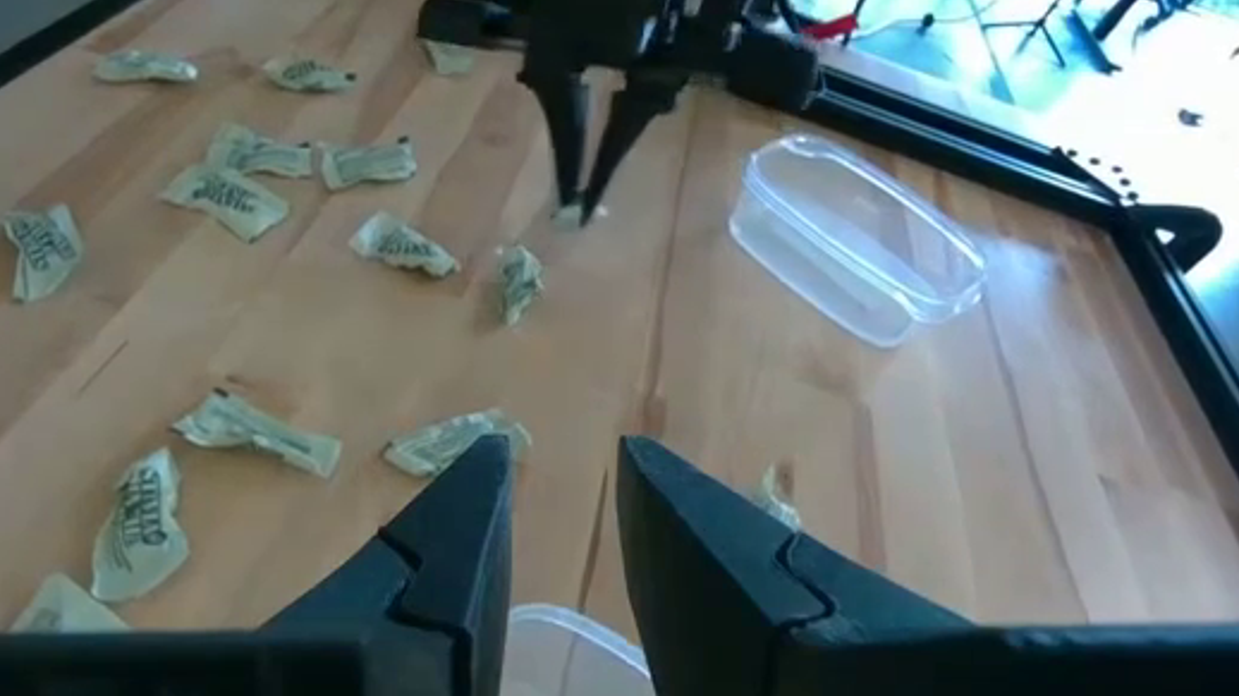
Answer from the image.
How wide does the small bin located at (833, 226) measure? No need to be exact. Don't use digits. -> fourteen centimetres
